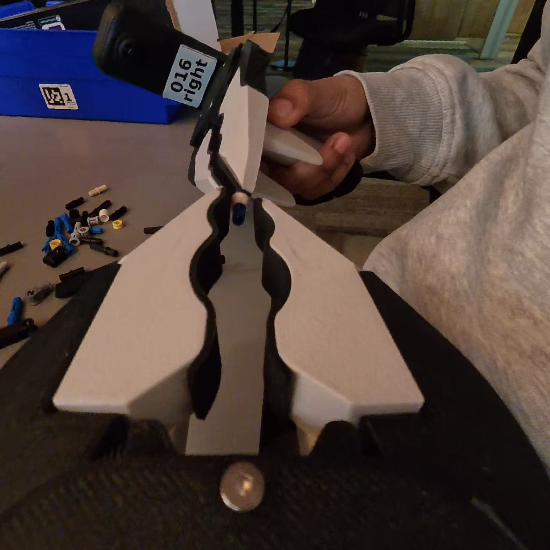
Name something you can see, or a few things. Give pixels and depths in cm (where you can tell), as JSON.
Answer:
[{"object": "grey table", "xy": [6, 153], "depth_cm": 36.0}, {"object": "small blue pin", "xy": [238, 211]}]

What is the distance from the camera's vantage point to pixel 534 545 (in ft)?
0.18

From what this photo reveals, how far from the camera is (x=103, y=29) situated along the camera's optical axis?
214 mm

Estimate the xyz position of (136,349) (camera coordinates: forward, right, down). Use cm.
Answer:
(7.4, -2.8, 1.4)

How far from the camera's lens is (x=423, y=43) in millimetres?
3617

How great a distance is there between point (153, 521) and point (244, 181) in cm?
11.9

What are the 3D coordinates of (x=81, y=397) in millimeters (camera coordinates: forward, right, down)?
(66, -34, 21)

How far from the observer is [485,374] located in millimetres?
148

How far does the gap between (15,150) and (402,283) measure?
0.41m

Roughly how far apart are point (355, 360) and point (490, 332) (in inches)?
4.07

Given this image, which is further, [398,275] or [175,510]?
[398,275]

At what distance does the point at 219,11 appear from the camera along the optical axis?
4.38 m

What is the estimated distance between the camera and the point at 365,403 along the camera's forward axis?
0.07m

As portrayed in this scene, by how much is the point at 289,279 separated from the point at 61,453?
5.7 cm

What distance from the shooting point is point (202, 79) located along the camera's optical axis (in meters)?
0.26

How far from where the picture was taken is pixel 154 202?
12.10 inches
